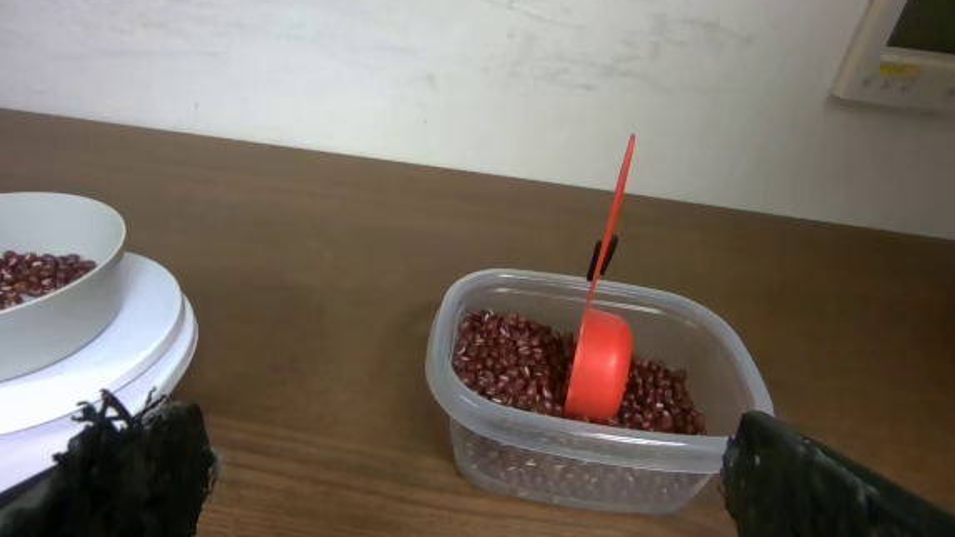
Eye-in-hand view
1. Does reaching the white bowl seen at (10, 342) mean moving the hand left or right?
left
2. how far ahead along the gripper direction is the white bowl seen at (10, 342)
about 118 millimetres
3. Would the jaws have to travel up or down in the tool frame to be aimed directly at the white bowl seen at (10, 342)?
down
